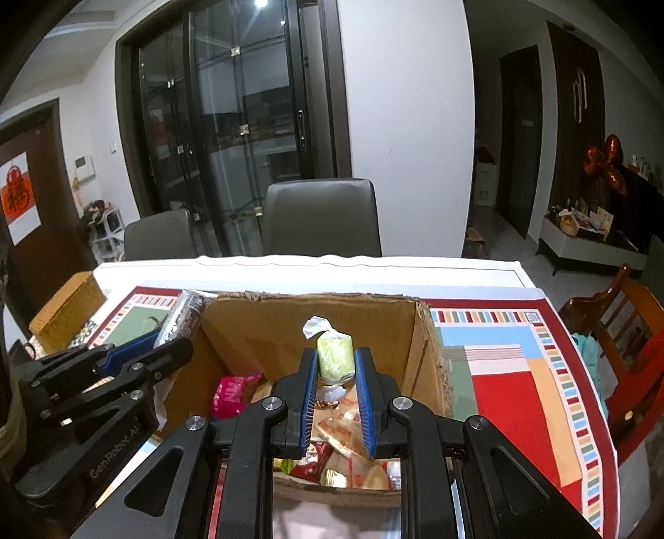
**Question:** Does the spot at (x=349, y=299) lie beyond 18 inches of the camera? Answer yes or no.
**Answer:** No

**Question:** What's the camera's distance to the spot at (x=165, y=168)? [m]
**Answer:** 1.390 meters

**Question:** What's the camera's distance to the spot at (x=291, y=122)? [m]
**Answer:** 1.123 meters

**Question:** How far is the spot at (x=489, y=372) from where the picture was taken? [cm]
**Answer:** 28.7 centimeters

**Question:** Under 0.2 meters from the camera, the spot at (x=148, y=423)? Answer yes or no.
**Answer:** Yes

